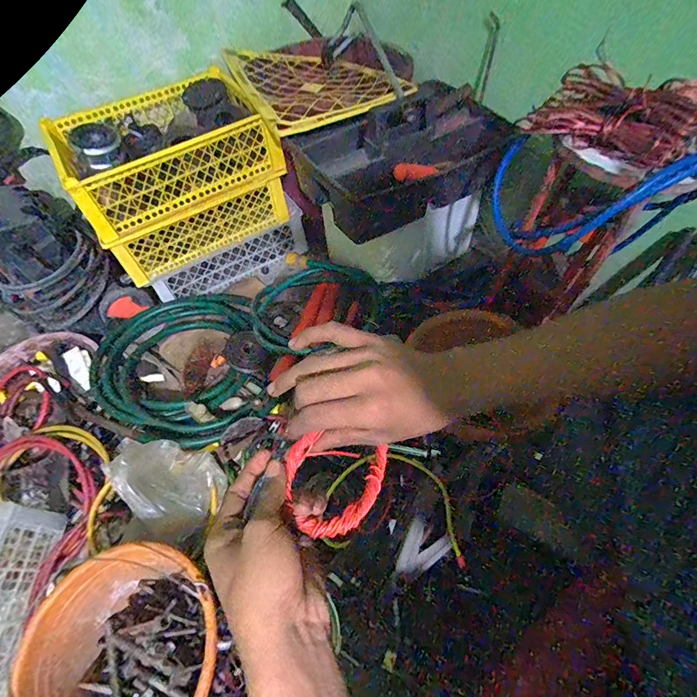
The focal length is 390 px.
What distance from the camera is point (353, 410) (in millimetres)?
276

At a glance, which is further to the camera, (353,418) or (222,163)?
(222,163)

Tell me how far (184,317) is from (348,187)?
0.513m

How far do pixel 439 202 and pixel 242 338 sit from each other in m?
0.502

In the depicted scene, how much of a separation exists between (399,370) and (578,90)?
1.295ft

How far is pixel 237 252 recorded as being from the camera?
100.3cm

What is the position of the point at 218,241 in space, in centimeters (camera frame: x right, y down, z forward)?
(-31.5, -25.9, 94.7)

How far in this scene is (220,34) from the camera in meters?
0.916

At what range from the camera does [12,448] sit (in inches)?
30.07

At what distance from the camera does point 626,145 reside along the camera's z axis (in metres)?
0.495

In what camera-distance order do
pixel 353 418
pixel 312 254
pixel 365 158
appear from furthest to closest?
pixel 312 254, pixel 365 158, pixel 353 418

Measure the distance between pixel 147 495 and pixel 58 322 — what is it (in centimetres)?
49.2

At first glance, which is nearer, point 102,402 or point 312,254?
point 102,402

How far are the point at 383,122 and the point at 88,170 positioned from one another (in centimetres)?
61.8

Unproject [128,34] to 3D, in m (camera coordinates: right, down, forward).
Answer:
(-0.467, -0.667, 0.829)

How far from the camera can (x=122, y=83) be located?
0.877m

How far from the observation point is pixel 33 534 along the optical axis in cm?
67.3

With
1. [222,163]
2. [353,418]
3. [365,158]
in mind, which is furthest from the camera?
[222,163]

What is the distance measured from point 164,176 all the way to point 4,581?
2.488 feet

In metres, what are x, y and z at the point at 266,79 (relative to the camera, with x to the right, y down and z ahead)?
(-0.177, -0.577, 0.838)

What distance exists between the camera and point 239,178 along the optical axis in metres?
0.859

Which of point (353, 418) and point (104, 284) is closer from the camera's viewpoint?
point (353, 418)

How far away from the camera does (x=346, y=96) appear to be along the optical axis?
830mm
